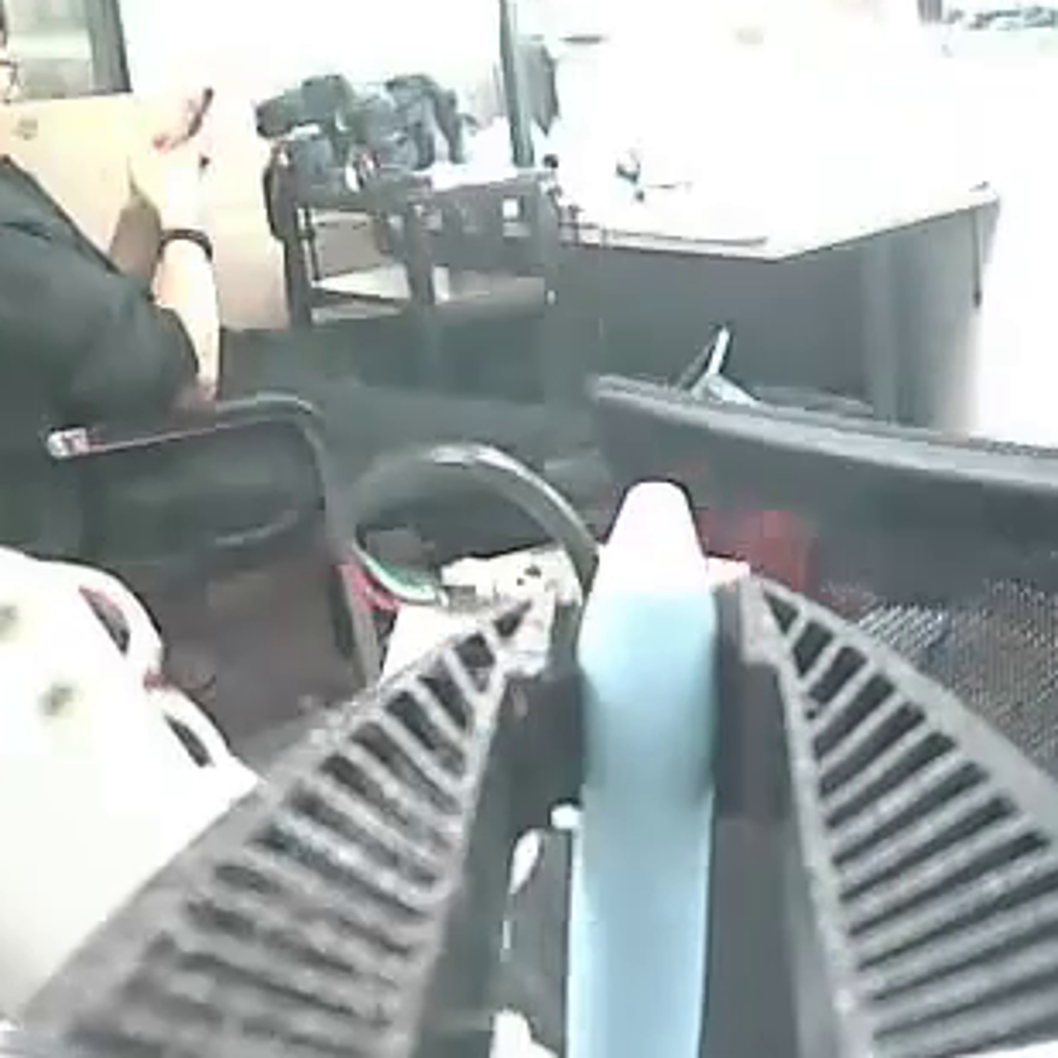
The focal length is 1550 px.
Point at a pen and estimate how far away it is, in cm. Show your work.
Location: (648, 919)
Endpoints: (576, 839), (709, 844)
Size in the image = √((709 − 576)² + (844 − 839)²) = 133 px
Physical size ≈ 1.1 cm
Depth = focal length × physical size ÷ size in the image = 1550 × 1.1 ÷ 133 = 12.8 cm
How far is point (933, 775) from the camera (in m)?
0.100
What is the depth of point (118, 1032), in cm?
8.1
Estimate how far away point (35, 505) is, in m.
1.822
